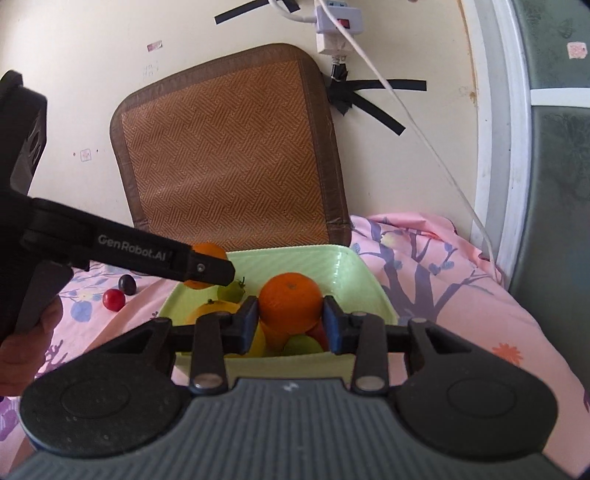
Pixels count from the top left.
The depth of pixel (307, 12) is 327 mm.
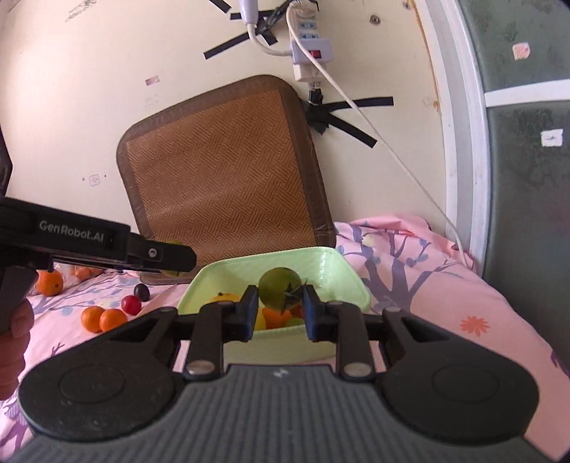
The depth of pixel (68, 294) is 397 mm.
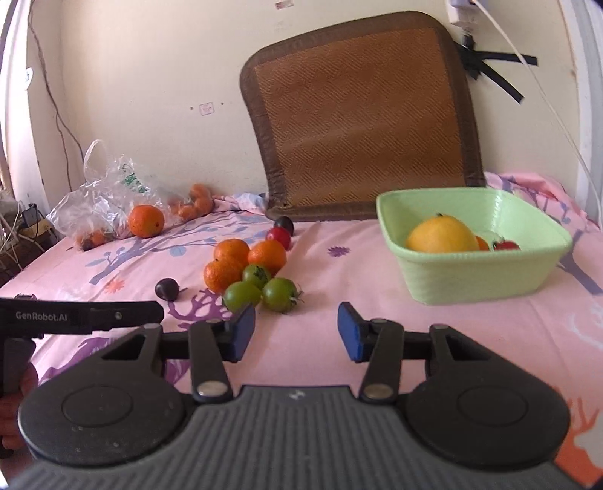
The depth of pixel (416, 48) is 333 mm.
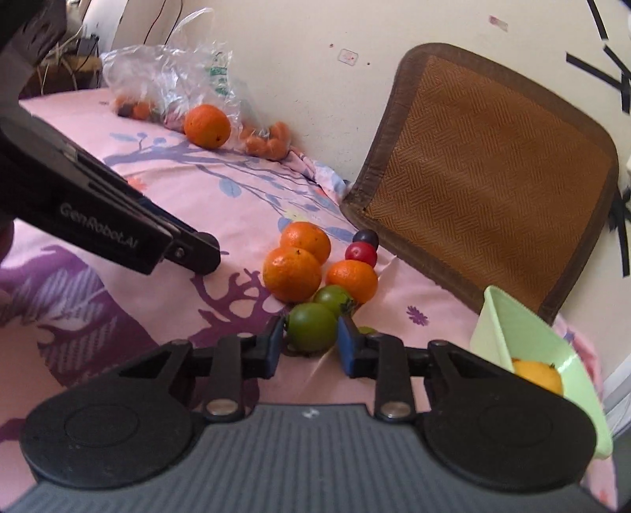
The depth of pixel (78, 362) is 98 mm.
